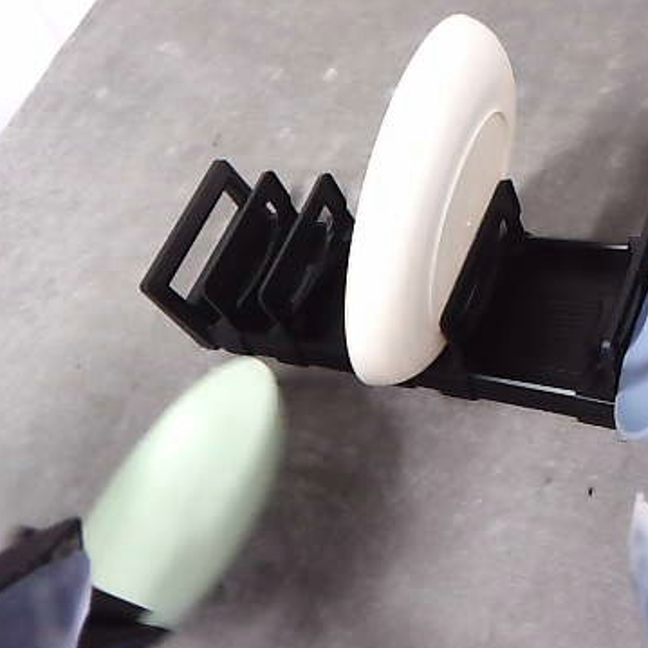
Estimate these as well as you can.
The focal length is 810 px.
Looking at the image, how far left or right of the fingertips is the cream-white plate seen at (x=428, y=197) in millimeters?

Right 29 millimeters

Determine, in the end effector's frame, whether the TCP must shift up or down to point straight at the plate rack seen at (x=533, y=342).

Down

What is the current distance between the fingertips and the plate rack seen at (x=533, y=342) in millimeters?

384 millimeters

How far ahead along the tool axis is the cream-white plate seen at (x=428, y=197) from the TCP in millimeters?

257 millimeters

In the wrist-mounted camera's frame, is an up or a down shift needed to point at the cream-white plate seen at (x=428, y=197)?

Up

